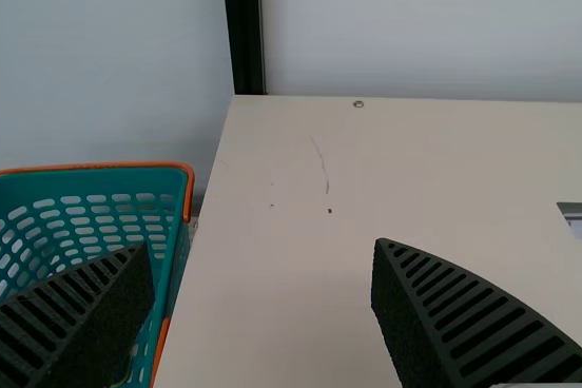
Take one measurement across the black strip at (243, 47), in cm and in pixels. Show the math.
Real span ~ 3.9 cm
Edge pixels: (230, 48), (261, 46)
Span in the image = sqrt((261 - 230)**2 + (48 - 46)**2) = 31 px
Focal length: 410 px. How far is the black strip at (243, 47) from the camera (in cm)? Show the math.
Distance from the camera = focal length * real span / span in the image = 410 * 3.9 / 31 = 51.6 cm
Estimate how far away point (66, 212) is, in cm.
57.2
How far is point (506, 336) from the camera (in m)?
0.084
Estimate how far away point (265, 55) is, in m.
0.562
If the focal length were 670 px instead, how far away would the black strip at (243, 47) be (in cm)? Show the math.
Distance from the camera = focal length * real span / span in the image = 670 * 3.9 / 31 = 84.3 cm
